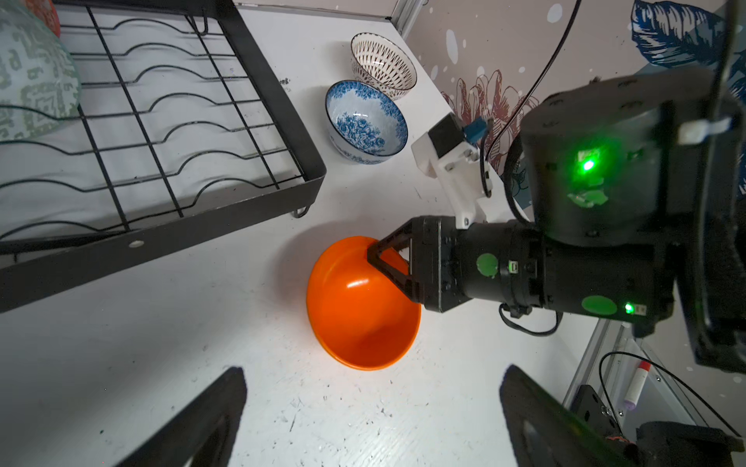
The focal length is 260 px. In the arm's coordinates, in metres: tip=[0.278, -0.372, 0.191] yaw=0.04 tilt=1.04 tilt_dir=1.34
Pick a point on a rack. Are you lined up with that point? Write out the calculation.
Rack: pixel (182, 234)
Going straight down, the gripper lands at: (286, 386)
Error right in the picture: about -0.103 m
Error up in the picture: about 0.097 m
Picture right, in the arm's axes = (cos(yaw), sin(yaw)) = (cos(0.04), sin(0.04)) = (0.999, 0.040)
Picture up, in the arm's axes = (-sin(yaw), cos(yaw)) = (-0.040, 0.999)
Move = error right * picture right + error up * picture up = -0.103 * (0.999, 0.040) + 0.097 * (-0.040, 0.999) = (-0.107, 0.093) m
New position = tip + move = (0.278, -0.372) + (-0.107, 0.093) = (0.171, -0.279) m
Distance to move = sqrt((-0.107)^2 + 0.093^2) = 0.142 m
Lined up (within 0.02 m)? 0.142 >= 0.02, so no
